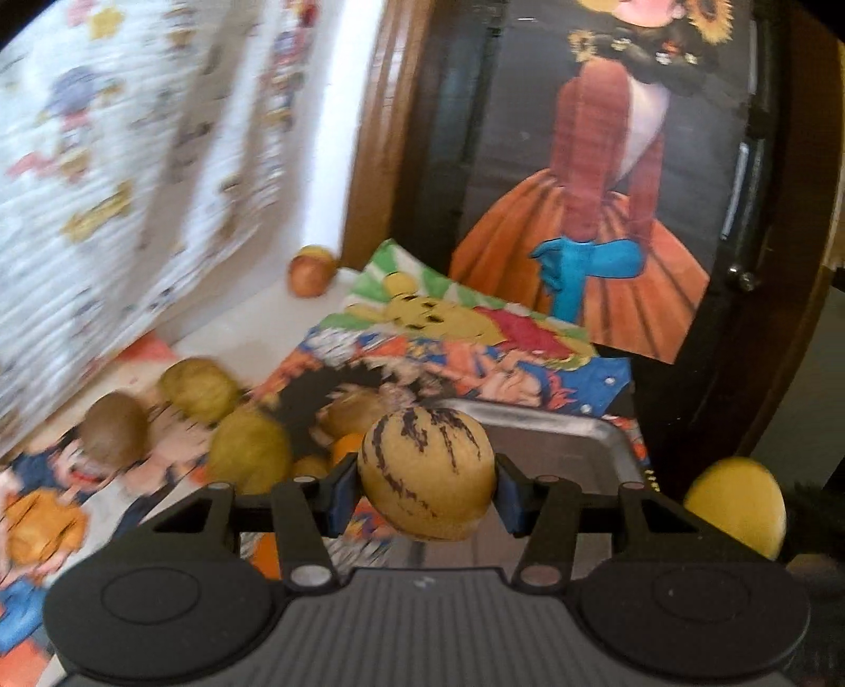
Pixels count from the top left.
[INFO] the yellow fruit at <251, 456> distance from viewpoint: 201 millimeters.
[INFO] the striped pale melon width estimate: 45 millimeters.
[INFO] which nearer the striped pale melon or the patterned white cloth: The striped pale melon.
